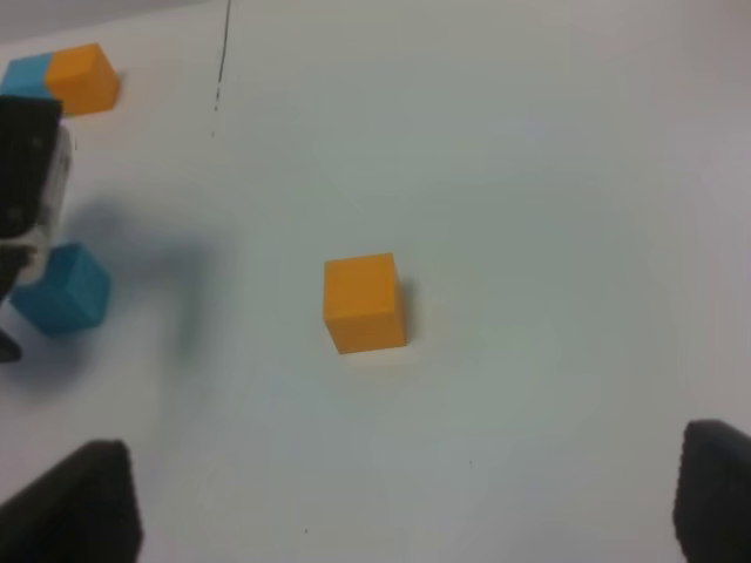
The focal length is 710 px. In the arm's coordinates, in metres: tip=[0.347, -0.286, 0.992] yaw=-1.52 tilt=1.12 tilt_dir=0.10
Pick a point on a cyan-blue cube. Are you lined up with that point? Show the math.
Cyan-blue cube: at (68, 299)
Going straight down, the gripper lands: below the image
Offset right in the image ≈ -0.174 m
Offset up in the image ≈ 0.188 m
Image right, in the arm's axes = (cos(yaw), sin(yaw)) = (cos(-1.52), sin(-1.52)) = (0.051, -0.999)
Image up, in the arm's axes = (-sin(yaw), cos(yaw)) = (0.999, 0.051)
Move = offset right · image right + offset up · image up = -0.174 · (0.051, -0.999) + 0.188 · (0.999, 0.051) = (0.179, 0.183) m
New position = tip + move = (0.347, -0.286) + (0.179, 0.183) = (0.526, -0.103) m
Length of the move = √(0.179² + 0.183²) = 0.256 m
Lined up (within 0.02 m)? 0.256 ≥ 0.02, so no
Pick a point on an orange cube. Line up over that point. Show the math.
Orange cube: at (364, 299)
Going straight down, the gripper lands: below the image
Offset right in the image ≈ -0.017 m
Offset up in the image ≈ 0.157 m
Image right, in the arm's axes = (cos(yaw), sin(yaw)) = (cos(-1.52), sin(-1.52)) = (0.051, -0.999)
Image up, in the arm's axes = (-sin(yaw), cos(yaw)) = (0.999, 0.051)
Move = offset right · image right + offset up · image up = -0.017 · (0.051, -0.999) + 0.157 · (0.999, 0.051) = (0.156, 0.025) m
New position = tip + move = (0.347, -0.286) + (0.156, 0.025) = (0.503, -0.261) m
Length of the move = √(0.156² + 0.025²) = 0.158 m
Lined up before the move (within 0.02 m)? 0.158 ≥ 0.02, so no
